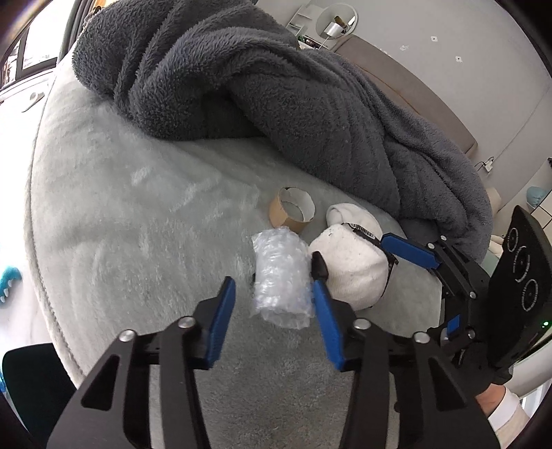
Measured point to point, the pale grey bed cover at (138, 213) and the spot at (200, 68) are 4.9in apart.
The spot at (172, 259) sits 4.9in from the camera.
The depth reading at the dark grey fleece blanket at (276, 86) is 6.7in.
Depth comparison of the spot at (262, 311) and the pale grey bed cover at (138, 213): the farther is the pale grey bed cover at (138, 213).
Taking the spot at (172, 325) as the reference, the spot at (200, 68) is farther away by 2.3in.
